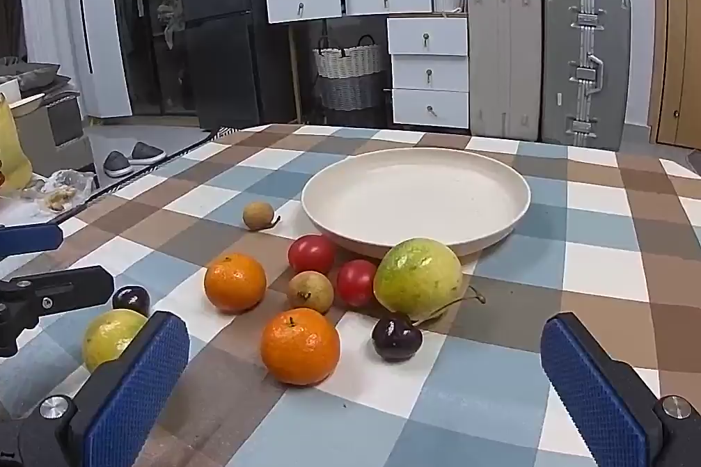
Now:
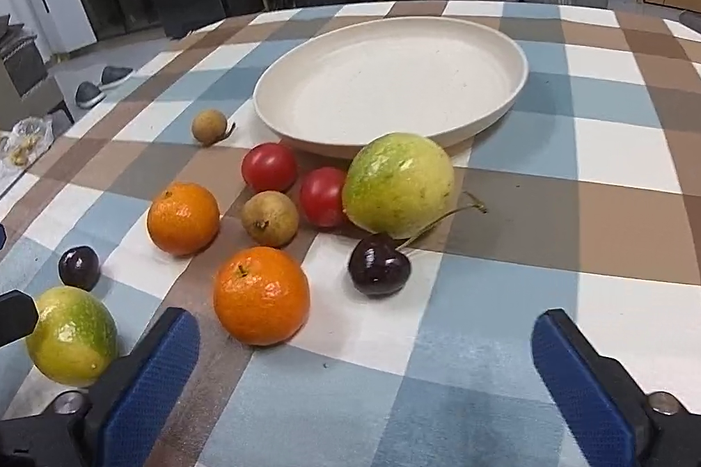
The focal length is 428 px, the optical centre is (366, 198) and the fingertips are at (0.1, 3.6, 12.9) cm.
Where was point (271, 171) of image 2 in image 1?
[314, 257]
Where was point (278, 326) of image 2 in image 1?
[314, 368]
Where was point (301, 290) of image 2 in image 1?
[335, 344]
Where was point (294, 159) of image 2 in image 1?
[332, 251]
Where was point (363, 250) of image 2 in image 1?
[385, 323]
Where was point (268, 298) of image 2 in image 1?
[310, 345]
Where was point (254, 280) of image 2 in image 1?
[300, 330]
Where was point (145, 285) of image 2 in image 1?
[191, 329]
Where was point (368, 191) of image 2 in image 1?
[395, 278]
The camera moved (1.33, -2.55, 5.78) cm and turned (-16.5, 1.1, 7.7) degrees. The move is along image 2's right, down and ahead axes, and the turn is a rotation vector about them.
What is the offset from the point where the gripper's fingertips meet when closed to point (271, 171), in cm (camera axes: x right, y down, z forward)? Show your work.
In image 1: (314, 257)
Lens distortion: small
With the camera's turn undone = (314, 257) rotated by (16.5, -1.1, -7.7) degrees = (306, 140)
Parallax in x = 306 - 271 = 35 px
Pixels from centre = 306 - 366 = -60 px
Depth = (focal length * move right - pixels from centre * move ahead) / parallax = (428 * 1.33 - (-60) * 5.78) / 35 = (569.24 - (-346.8)) / 35 = 916.04 / 35 = 26.2 cm
Right of the camera = (x - centre x) * depth / focal length = (271 - 366) * 26.2 / 428 = -5.8 cm
Down from the camera = (y - centre y) * depth / focal length = (171 - 198) * 26.2 / 428 = -1.7 cm
From the fingertips = (right, down, depth) - fingertips = (-5.8, -1.7, 26.2) - (0.1, 3.6, 12.9) = (-5.9, -5.3, 13.3) cm
Between the fingers? no
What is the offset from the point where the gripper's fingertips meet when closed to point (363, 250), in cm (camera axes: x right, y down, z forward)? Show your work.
In image 1: (385, 323)
Lens distortion: small
With the camera's turn undone = (385, 323) rotated by (16.5, -1.1, -7.7) degrees = (384, 194)
Parallax in y = 194 - 250 = -56 px
Pixels from centre = 194 - 198 = -4 px
Depth = (focal length * move down - pixels from centre * move ahead) / parallax = (428 * (-2.55) - (-4) * 5.78) / (-56) = (-1091.4 - (-23.12)) / (-56) = -1068.28 / (-56) = 19.1 cm
Right of the camera = (x - centre x) * depth / focal length = (363 - 366) * 19.1 / 428 = -0.1 cm
Down from the camera = (y - centre y) * depth / focal length = (250 - 198) * 19.1 / 428 = 2.3 cm
From the fingertips = (right, down, depth) - fingertips = (-0.1, 2.3, 19.1) - (0.1, 3.6, 12.9) = (-0.2, -1.3, 6.2) cm
Between the fingers? no
